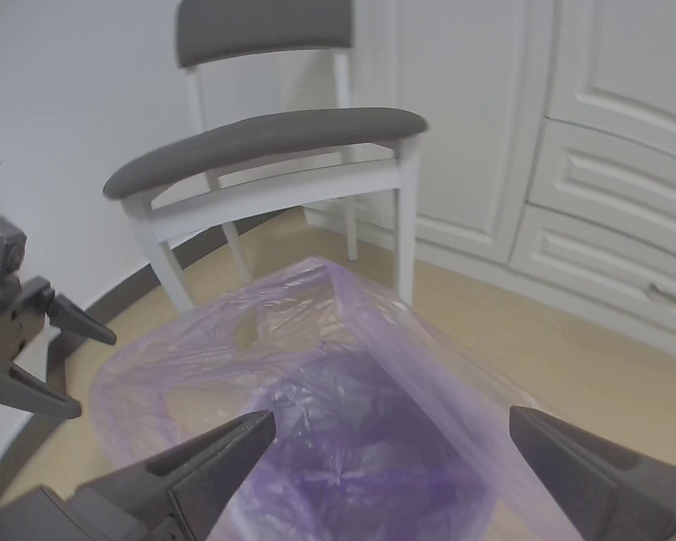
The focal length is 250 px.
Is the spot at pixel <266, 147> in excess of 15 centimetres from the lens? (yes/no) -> Yes.
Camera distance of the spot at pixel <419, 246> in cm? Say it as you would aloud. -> Seventy-four centimetres.
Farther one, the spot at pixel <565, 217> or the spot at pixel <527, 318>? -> The spot at pixel <527, 318>.
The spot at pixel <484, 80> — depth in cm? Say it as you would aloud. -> Thirty-nine centimetres.
